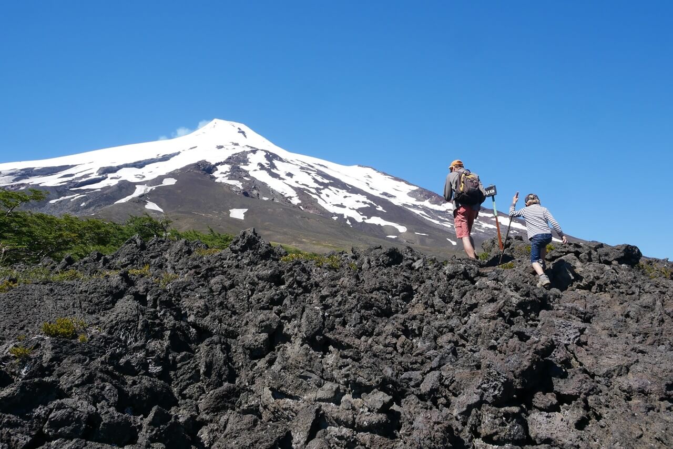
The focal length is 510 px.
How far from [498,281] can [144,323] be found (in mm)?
5839

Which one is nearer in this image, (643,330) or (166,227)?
(643,330)

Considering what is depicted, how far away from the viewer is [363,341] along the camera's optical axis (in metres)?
7.39

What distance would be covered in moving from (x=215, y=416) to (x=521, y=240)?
9215mm

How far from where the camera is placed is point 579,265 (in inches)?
376

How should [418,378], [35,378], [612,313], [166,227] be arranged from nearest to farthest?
[35,378] → [418,378] → [612,313] → [166,227]

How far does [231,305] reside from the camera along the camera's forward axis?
27.4ft

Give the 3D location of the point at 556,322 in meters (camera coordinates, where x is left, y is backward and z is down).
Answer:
(-3.30, -7.66, 1.48)

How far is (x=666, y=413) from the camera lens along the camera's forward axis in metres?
5.89

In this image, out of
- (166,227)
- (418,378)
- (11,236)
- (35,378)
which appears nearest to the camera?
(35,378)

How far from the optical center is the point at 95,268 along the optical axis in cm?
1105

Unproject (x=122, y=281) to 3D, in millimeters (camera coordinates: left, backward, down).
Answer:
(3472, -8250, 929)

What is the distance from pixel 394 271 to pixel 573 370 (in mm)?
3506

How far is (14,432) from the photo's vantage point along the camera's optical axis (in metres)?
5.19

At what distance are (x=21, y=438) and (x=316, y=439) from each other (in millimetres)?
3115

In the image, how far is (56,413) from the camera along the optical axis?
541cm

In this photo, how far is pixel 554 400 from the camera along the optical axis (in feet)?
20.6

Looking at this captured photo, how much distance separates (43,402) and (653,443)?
6.71 metres

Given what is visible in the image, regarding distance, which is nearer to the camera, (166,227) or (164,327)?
(164,327)

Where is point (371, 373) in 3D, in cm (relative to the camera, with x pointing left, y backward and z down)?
(-44, -643, 188)

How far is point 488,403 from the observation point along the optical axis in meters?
6.11

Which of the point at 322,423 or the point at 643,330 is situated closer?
the point at 322,423

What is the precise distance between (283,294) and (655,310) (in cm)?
578
